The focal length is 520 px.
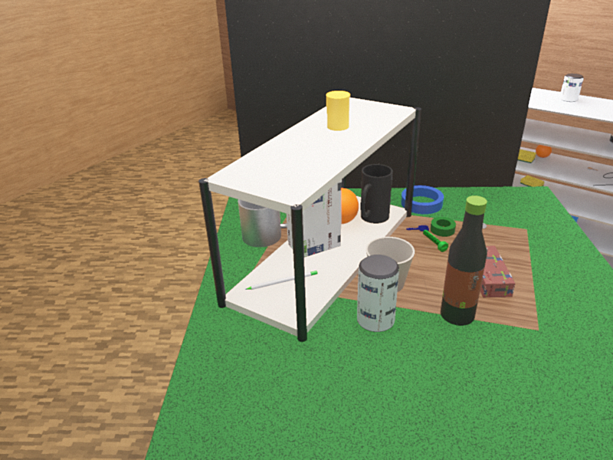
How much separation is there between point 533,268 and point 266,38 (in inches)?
34.88

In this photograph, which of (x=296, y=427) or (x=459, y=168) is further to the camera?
(x=459, y=168)

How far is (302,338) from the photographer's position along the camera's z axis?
868 mm

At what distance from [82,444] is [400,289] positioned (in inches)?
55.04

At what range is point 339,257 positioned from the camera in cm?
104.7

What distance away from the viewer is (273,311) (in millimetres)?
915

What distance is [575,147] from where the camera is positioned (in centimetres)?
226.9

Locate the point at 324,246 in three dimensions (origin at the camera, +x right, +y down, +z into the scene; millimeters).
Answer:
(37, 34, 1061)

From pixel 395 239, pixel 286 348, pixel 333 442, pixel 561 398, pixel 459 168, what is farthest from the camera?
pixel 459 168

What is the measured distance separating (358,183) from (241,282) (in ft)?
2.373

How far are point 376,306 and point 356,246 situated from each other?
0.246 meters

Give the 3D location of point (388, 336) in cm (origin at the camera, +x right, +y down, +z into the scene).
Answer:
(14.0, 18.1, 87.7)

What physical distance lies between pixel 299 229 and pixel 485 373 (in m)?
0.369

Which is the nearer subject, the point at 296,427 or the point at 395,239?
the point at 296,427

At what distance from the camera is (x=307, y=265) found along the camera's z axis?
1.028 metres

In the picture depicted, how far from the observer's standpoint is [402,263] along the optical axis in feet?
3.030

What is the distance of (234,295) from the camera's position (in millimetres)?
956

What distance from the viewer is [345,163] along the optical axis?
85.9 centimetres

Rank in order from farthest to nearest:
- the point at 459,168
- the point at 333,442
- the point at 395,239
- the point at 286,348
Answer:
1. the point at 459,168
2. the point at 395,239
3. the point at 286,348
4. the point at 333,442

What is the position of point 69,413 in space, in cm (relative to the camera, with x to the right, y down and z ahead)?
(-87.0, 67.3, 189.7)

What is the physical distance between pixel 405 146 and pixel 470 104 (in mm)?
214

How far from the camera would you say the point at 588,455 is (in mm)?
682

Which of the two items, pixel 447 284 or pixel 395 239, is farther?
pixel 395 239
